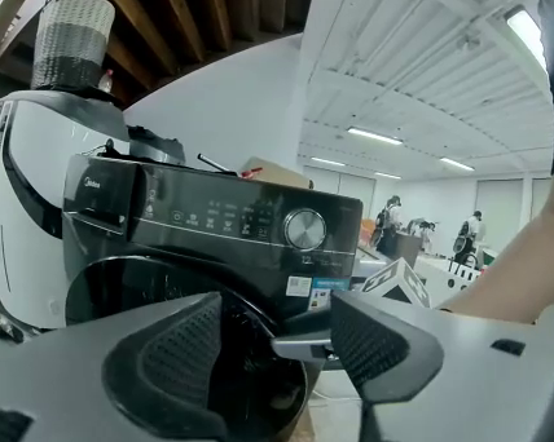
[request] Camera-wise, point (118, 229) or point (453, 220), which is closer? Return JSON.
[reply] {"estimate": "point (118, 229)"}
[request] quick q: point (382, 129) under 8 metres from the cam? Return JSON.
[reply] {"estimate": true}
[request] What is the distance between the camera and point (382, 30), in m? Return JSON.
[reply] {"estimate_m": 1.29}
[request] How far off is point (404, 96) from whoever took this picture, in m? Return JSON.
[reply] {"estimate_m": 2.31}
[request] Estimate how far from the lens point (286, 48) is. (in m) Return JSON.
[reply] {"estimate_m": 1.44}
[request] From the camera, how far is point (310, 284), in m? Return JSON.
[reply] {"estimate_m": 0.33}
